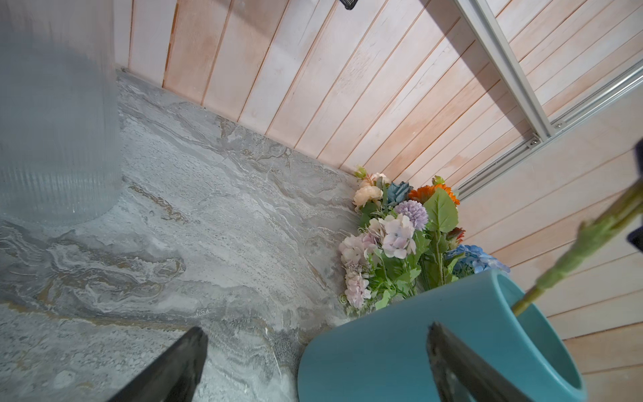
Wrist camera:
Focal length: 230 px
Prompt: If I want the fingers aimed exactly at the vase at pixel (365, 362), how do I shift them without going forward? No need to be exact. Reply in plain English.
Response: The planar move that aligns the end effector with the vase at pixel (365, 362) is 4 centimetres to the right and 10 centimetres down.

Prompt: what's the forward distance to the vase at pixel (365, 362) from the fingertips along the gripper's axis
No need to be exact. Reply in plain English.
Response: Depth-wise, along the approach, the vase at pixel (365, 362) lies in front of the fingers by 5 centimetres.

